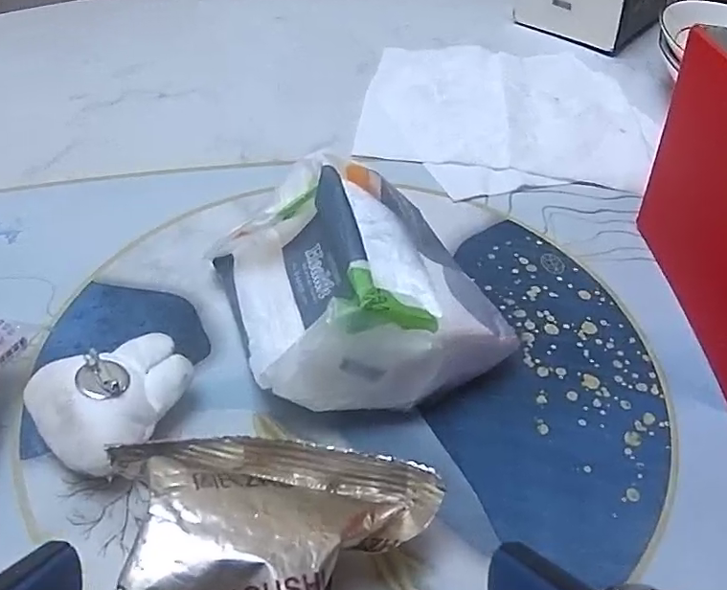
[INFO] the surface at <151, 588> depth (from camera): 15.5 cm.
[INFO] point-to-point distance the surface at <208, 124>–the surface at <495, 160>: 16.1 cm.
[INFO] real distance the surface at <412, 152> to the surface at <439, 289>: 15.7 cm.
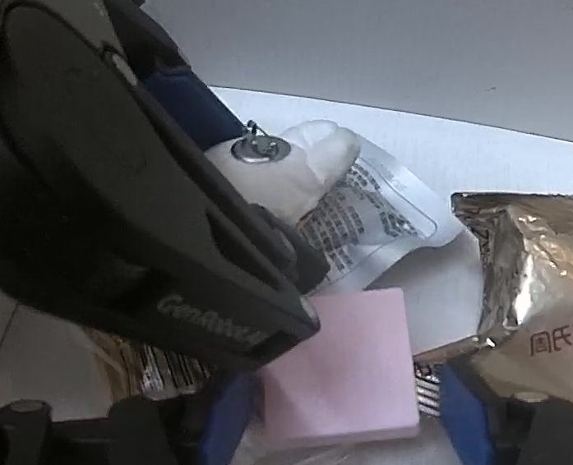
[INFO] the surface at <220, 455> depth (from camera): 10.3 cm.
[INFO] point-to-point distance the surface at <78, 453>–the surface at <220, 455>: 2.6 cm.
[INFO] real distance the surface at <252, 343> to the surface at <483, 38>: 15.4 cm.
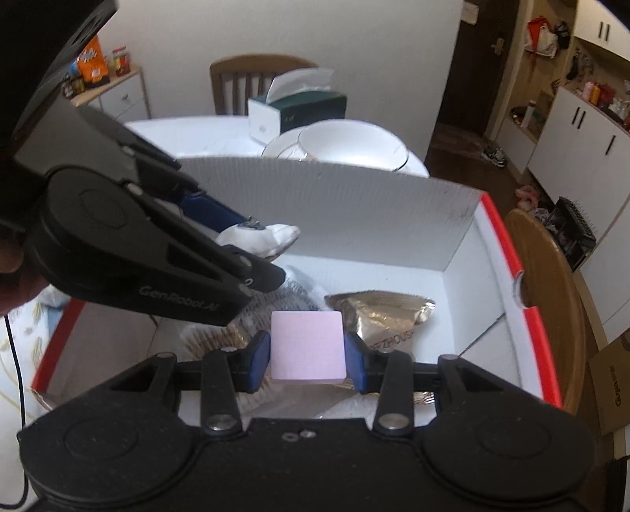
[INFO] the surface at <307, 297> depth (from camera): 25.4 cm.
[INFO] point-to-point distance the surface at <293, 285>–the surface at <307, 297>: 1.7 cm.
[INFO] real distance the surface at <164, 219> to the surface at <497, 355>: 21.6 cm.
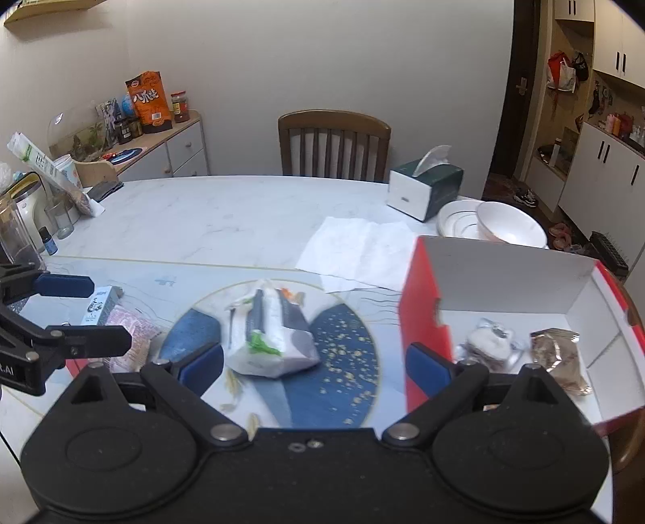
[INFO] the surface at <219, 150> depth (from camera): 123.9 cm.
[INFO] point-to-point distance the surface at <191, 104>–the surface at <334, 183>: 93.7 cm.
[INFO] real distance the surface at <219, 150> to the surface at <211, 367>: 134.3 cm.
